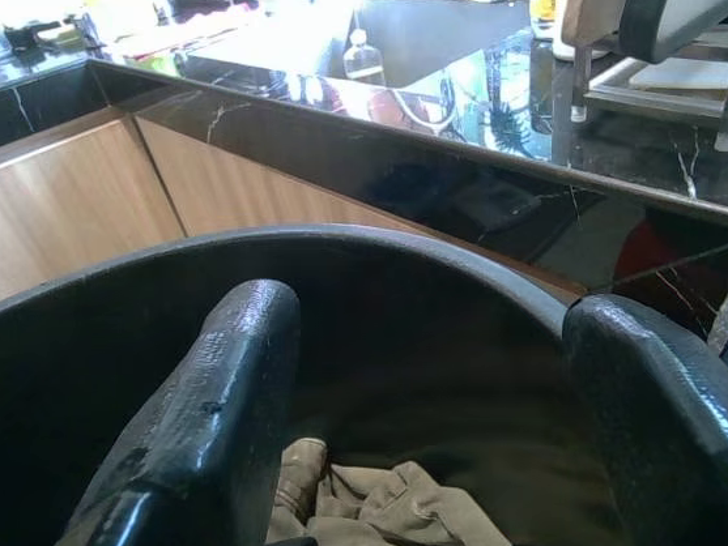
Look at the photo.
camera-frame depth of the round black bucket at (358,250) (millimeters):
227
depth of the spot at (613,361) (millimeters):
83
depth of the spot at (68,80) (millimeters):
984
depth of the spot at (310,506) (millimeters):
280
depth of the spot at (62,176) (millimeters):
1025
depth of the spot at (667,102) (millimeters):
372
